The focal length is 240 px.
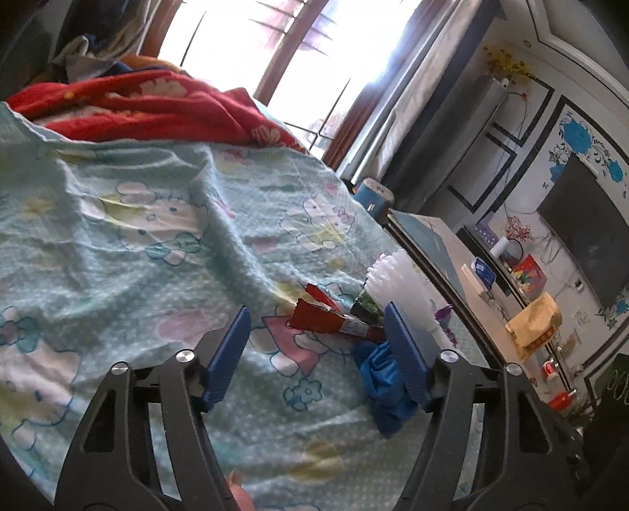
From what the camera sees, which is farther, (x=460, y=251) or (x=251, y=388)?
(x=460, y=251)

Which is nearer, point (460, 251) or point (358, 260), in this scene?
point (358, 260)

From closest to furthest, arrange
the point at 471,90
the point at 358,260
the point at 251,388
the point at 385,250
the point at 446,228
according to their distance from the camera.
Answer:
the point at 251,388
the point at 358,260
the point at 385,250
the point at 446,228
the point at 471,90

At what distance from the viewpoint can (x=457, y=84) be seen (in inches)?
58.54

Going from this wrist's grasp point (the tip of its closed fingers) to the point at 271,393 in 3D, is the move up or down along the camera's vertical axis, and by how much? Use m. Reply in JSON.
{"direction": "down", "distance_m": 0.050}

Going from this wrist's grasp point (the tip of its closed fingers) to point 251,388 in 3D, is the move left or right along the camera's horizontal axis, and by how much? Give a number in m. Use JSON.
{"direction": "left", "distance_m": 0.037}

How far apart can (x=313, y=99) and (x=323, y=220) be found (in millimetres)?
1629

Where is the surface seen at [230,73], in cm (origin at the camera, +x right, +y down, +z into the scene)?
(-51.0, -107.1, 111.3)

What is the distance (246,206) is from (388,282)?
6.46 inches

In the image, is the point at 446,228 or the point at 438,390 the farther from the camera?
the point at 446,228

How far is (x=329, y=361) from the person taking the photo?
16.0cm

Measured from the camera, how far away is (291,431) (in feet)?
0.368

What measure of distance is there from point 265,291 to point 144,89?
0.432 m

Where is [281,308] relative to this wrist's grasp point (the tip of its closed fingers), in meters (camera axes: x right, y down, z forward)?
(-0.023, 0.007, 0.040)

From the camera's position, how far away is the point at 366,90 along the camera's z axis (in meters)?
1.567

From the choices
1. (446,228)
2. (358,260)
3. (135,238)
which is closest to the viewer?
(135,238)

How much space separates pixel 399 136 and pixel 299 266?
5.842 ft

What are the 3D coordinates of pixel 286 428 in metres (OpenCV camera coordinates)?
(-0.016, 0.104, 0.113)

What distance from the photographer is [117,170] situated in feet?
0.581

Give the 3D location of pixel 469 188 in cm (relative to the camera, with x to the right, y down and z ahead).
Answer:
(154.8, -61.7, 200.9)

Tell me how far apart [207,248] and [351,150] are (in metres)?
1.951

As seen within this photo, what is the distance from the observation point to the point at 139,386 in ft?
0.184

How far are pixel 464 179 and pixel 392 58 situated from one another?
53.63 inches

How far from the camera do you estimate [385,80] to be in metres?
1.509

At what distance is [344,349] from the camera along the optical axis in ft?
0.575

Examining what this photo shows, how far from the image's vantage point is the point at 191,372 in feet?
0.217

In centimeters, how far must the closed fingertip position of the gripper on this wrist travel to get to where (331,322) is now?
4.6
